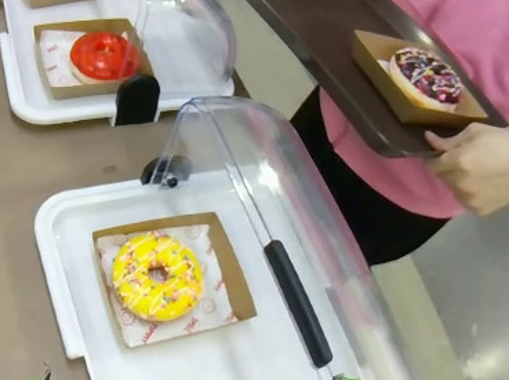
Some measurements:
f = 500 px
Which of the red-glazed donut at (x=102, y=55) or the yellow donut at (x=157, y=271) has the larger y coordinate if y increases upward in the image? the red-glazed donut
Suppose a robot drags the red-glazed donut at (x=102, y=55) a little to the right. Relative to the image, is that toward the centre or away from the centre? toward the centre
To slide the yellow donut at (x=157, y=271) away from the centre of the photo, which side of it should I push, left or right? right
